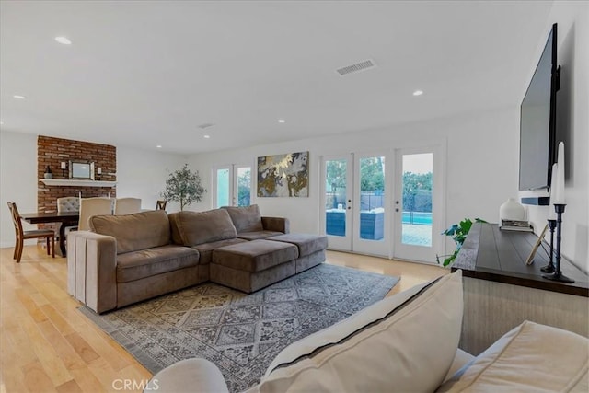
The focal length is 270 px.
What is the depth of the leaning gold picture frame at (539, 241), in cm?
120.1
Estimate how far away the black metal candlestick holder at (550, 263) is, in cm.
106.1
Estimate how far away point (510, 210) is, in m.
2.441
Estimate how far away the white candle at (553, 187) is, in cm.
108.4
